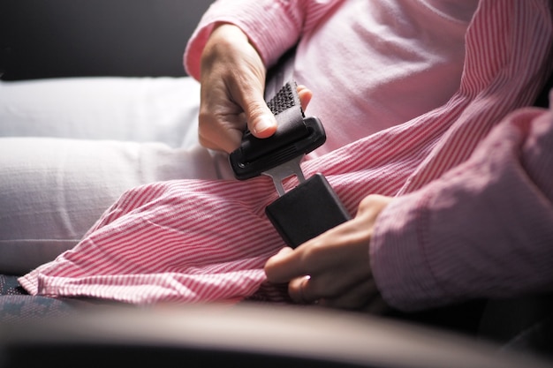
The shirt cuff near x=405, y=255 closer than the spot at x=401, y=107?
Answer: yep
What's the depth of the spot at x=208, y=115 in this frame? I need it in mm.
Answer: 1027 mm
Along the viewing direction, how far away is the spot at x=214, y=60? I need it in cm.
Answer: 107.9 cm
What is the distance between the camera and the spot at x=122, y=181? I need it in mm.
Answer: 1013 mm
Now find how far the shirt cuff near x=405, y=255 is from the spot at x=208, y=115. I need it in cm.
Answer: 32.7 cm
